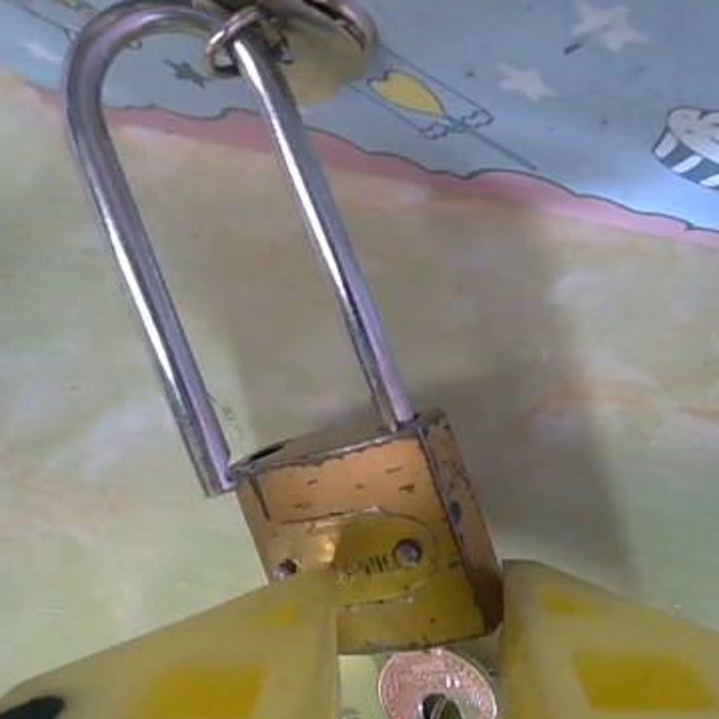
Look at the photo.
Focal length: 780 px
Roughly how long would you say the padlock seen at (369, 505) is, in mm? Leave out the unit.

79

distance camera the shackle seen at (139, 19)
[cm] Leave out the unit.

8.5

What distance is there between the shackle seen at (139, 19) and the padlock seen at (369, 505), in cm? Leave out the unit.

6.0

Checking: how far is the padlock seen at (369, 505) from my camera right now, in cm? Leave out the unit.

8.9

